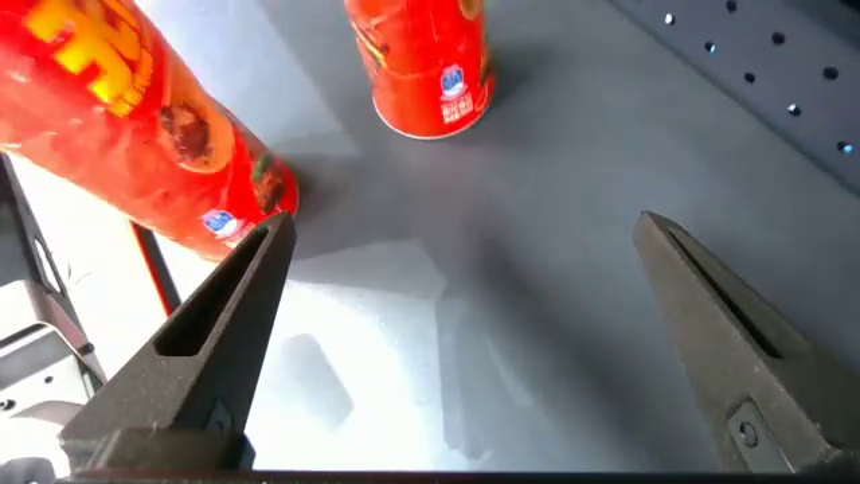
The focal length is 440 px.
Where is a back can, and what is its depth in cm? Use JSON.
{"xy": [423, 67], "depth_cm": 19.2}
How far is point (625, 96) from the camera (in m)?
0.236
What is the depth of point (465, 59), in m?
0.199
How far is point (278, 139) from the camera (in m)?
0.255
